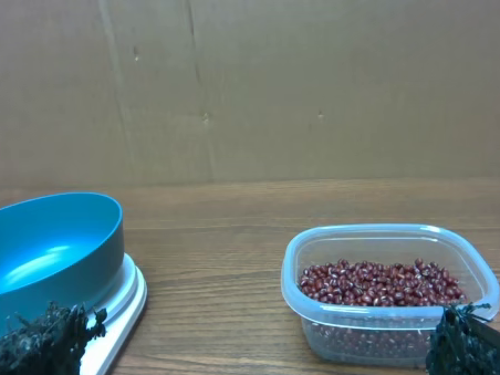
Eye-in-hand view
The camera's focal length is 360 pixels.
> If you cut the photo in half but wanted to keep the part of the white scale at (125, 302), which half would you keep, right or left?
left
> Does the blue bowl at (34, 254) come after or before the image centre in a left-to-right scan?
before
